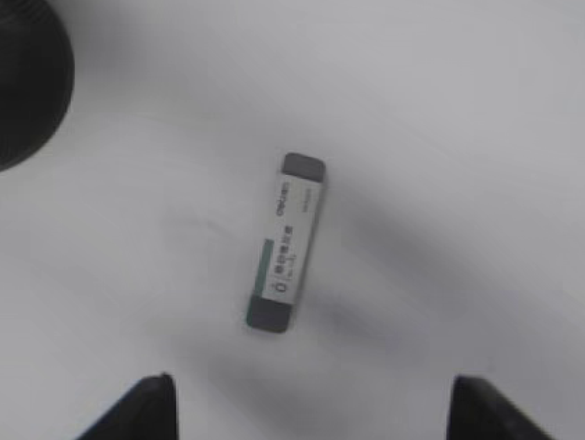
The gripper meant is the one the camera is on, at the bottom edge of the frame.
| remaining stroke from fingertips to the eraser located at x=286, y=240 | 4.9 inches |
